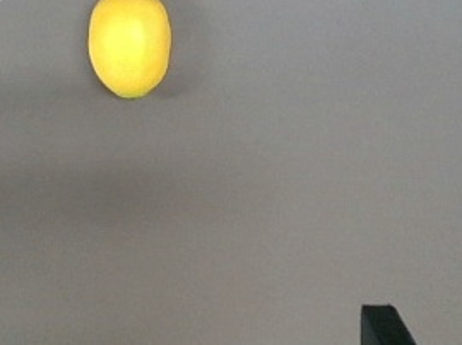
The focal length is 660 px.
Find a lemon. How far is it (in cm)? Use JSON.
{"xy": [130, 28], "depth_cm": 50.5}
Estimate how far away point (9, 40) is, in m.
0.565
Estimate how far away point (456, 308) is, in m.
0.589
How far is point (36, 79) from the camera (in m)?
0.569
